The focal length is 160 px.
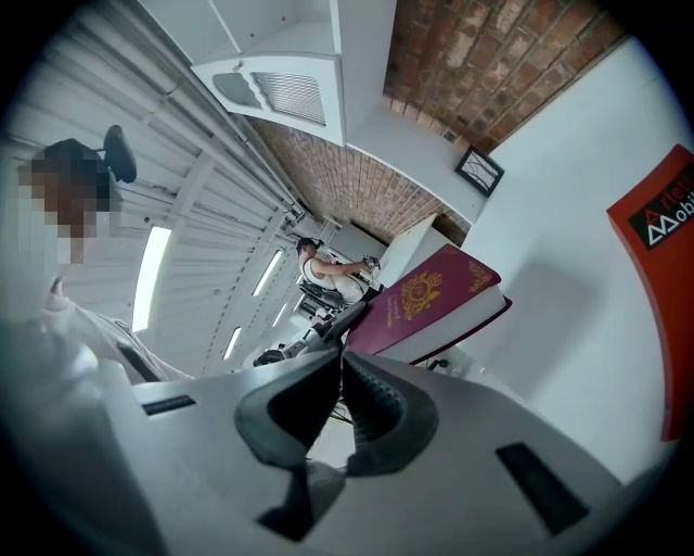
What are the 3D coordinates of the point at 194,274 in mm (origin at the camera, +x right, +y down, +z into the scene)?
(-2282, 4, 2034)

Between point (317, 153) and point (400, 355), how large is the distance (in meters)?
1.516

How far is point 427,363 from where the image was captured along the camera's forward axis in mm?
1176

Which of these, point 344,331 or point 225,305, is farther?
point 225,305

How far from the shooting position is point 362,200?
5.037ft

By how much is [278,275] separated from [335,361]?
4.430 meters

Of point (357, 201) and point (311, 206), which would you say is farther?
point (311, 206)

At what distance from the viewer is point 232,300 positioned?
10.943 ft

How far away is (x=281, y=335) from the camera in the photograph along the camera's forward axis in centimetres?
403.7

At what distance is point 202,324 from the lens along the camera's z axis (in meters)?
2.715

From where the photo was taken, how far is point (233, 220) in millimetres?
2302

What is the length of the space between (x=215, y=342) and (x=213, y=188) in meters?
3.586

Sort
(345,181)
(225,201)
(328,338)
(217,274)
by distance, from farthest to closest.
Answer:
(217,274) → (225,201) → (345,181) → (328,338)

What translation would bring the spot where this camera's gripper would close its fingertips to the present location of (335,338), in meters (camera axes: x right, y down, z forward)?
(-0.005, 0.059, 0.169)

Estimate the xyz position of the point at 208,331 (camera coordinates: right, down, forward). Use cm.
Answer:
(-306.8, 132.7, 304.5)

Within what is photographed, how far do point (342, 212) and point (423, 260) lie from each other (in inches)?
68.89

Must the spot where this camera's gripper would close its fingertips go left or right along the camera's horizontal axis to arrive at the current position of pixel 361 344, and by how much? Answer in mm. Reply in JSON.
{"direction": "right", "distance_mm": 35}

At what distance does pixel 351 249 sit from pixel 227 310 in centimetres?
317.5

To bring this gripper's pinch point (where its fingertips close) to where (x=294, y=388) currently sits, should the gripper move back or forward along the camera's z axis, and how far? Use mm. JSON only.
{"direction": "back", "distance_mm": 43}

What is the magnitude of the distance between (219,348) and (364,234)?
4.432 meters

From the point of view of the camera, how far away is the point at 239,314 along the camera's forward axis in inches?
143.90

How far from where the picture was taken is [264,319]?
13.706 feet

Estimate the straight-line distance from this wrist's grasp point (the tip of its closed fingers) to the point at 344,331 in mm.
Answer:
181

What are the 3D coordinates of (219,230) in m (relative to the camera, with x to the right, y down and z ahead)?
(-1.870, -0.657, 2.121)

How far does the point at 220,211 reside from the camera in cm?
193.6

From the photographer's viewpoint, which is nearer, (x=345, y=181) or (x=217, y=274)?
(x=345, y=181)

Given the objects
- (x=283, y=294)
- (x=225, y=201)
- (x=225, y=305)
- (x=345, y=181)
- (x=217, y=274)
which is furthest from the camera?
(x=283, y=294)
